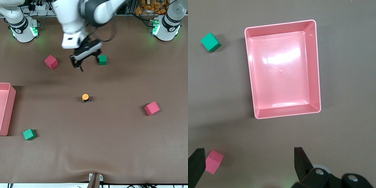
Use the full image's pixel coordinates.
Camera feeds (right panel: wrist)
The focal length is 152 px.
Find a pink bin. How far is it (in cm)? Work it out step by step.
Pixel: (312, 66)
Endpoints: (279, 24), (290, 115)
Span in pixels = √((290 − 279)² + (115 − 24)²) = 92 px
True span ≈ 32.6 cm
Distance = focal length × true span ÷ span in pixels = 152 × 32.6 ÷ 92 = 53.9 cm
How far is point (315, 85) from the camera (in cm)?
56.5
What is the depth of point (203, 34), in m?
0.607
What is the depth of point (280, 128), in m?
0.663
